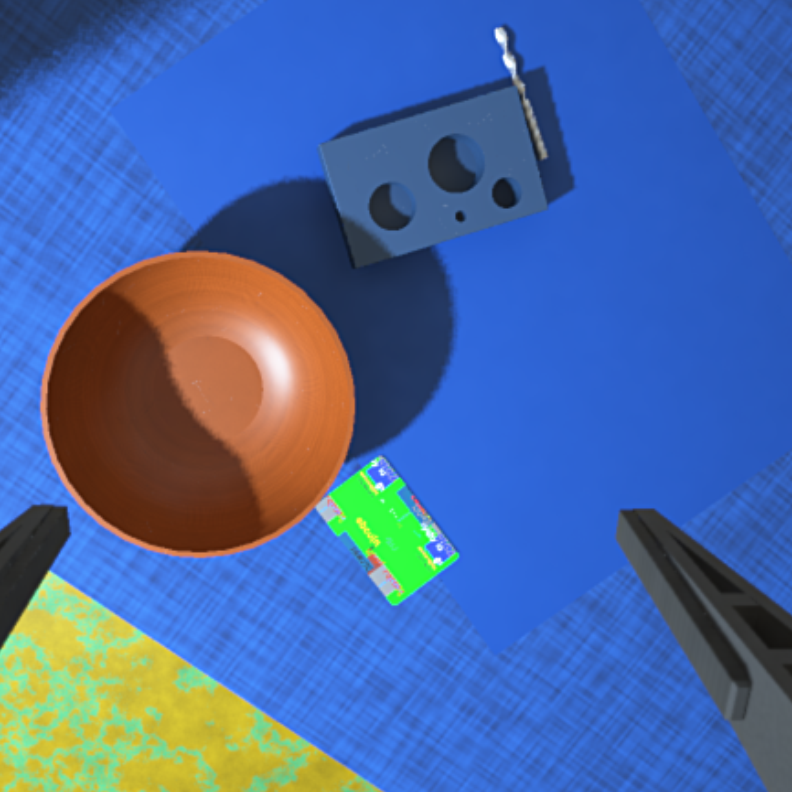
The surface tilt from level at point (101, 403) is 47 degrees.
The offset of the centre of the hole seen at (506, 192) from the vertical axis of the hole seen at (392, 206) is 3in.
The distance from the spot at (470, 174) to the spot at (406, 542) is 9in.
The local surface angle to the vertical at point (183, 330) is 78 degrees.
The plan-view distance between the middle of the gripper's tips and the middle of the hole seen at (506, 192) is 6in.
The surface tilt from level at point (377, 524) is 0 degrees.
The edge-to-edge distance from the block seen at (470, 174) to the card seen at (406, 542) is 5in.
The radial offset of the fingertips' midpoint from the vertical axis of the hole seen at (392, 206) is 4in.
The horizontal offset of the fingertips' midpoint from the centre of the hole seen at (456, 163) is 6in.
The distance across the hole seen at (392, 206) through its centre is 1in.
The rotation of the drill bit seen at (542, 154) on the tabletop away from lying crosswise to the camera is 69 degrees.
